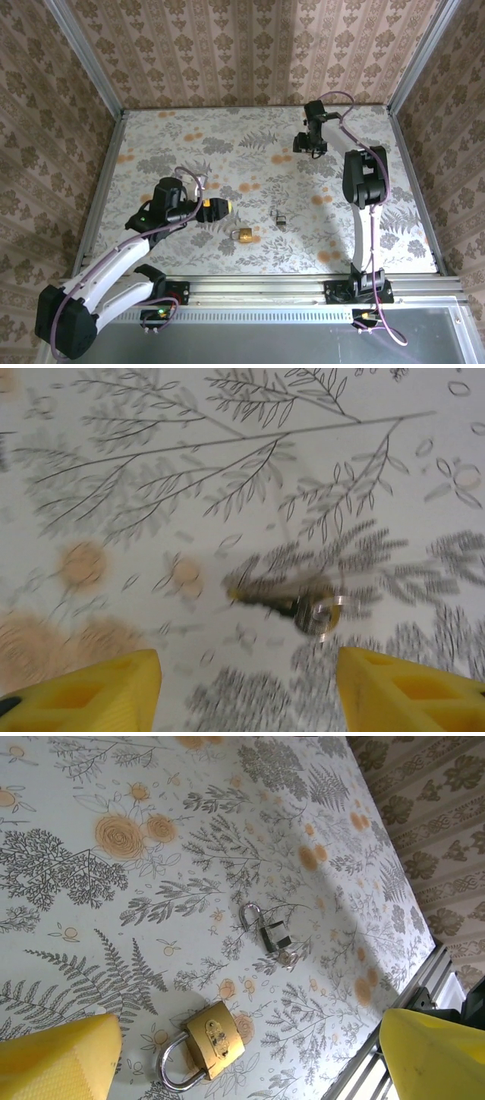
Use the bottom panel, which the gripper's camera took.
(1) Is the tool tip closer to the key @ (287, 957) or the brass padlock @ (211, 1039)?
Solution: brass padlock
